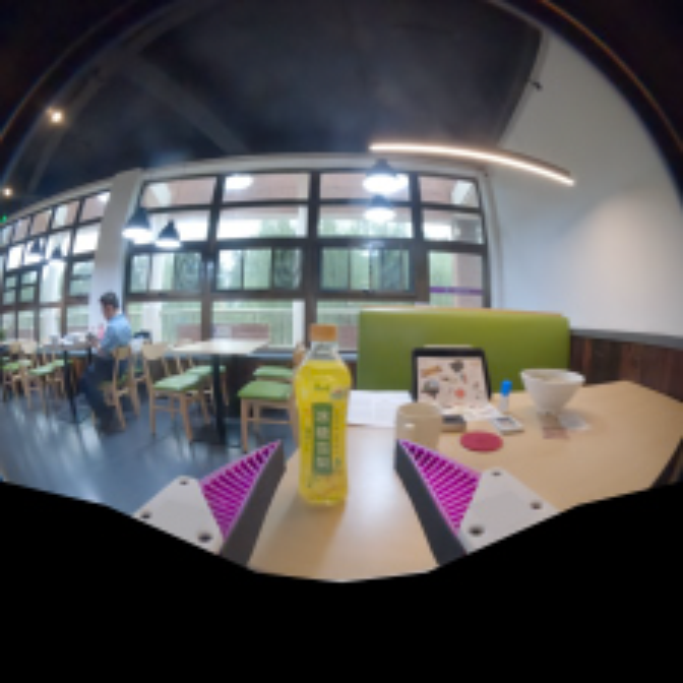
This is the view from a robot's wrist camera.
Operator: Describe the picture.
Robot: A gripper with purple ribbed fingers faces a drink bottle on a wooden table in a dining area with large windows, green-seated chairs and a person sitting in the background.
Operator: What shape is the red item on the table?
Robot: The red item is flat and round.
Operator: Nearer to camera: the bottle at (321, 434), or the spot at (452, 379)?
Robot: bottle
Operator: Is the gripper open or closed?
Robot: The gripper is open.
